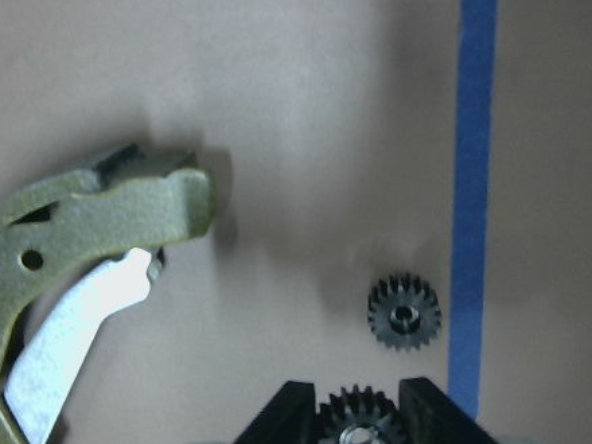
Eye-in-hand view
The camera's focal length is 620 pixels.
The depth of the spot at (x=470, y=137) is one hundred seventy-six millimetres.
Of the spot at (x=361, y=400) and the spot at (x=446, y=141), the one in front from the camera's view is the spot at (x=361, y=400).
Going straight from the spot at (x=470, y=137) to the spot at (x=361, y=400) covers eighty-one millimetres.
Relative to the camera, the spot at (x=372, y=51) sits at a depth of one hundred seventy-one millimetres.
